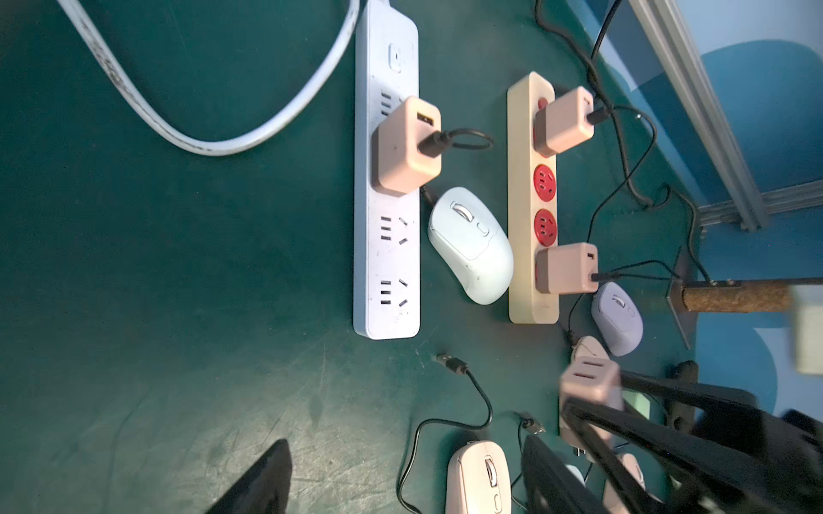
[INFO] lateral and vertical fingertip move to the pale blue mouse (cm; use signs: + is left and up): (-5, +0)
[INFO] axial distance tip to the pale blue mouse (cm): 16
